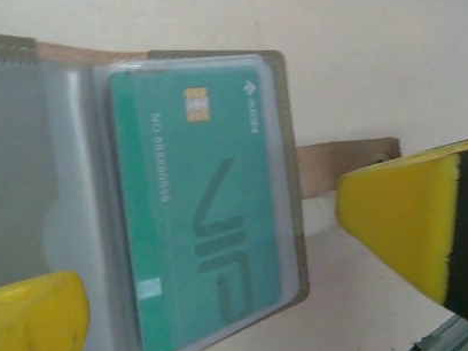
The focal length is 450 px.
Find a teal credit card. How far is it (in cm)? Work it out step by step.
Location: (190, 129)
Edges: (184, 67), (212, 334)
Size in pixels = sqrt((212 - 184)^2 + (334 - 67)^2) = 268 px
Actual size: about 9.0 cm
Distance from the camera = focal length * actual size / size in pixels = 450 * 9.0 / 268 = 15.1 cm
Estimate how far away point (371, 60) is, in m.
0.231
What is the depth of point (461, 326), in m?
0.273
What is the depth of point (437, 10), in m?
0.276
